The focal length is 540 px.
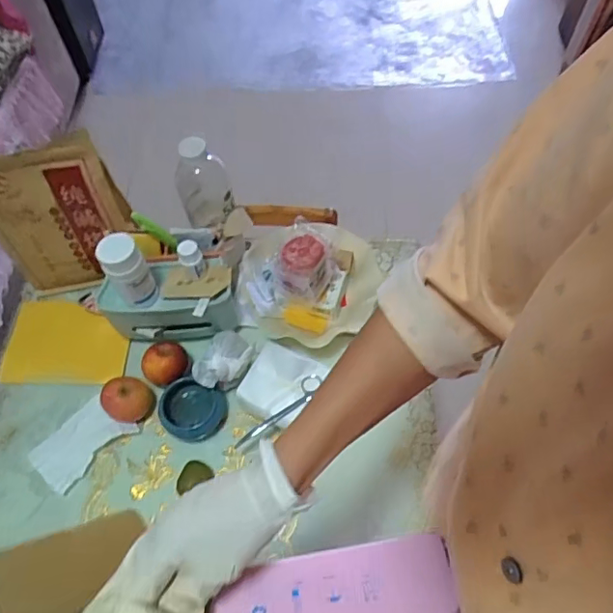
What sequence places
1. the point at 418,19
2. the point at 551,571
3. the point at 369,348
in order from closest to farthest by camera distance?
the point at 551,571 < the point at 369,348 < the point at 418,19

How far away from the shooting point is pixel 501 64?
2.075 meters

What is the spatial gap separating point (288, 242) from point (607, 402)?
0.656m

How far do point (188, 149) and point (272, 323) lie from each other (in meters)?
0.277

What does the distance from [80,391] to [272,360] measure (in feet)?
1.062

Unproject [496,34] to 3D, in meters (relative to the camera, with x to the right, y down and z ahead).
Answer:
(0.778, -1.111, 2.240)

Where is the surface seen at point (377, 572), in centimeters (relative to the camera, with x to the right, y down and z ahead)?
(5.1, 19.0, 37.5)

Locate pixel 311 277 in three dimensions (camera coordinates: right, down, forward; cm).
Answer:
(0.7, -4.2, 80.0)

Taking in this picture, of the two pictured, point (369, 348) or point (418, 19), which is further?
point (418, 19)

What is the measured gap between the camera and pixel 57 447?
0.793m

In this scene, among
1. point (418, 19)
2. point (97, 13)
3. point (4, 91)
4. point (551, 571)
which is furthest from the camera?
point (418, 19)

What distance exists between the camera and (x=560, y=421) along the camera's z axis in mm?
235

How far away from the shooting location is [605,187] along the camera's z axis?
24.0 centimetres

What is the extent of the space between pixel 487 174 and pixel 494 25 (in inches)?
92.80

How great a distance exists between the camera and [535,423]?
0.249 m

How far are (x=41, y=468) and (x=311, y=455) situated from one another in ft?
1.945

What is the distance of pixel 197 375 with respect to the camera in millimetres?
757

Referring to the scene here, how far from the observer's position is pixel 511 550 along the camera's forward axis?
0.847 ft

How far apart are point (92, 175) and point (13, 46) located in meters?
0.922

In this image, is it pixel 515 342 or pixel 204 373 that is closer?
pixel 515 342

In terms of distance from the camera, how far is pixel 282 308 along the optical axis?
0.906m

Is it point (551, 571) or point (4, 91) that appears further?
point (4, 91)

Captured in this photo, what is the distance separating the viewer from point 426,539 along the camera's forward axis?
38.9 cm
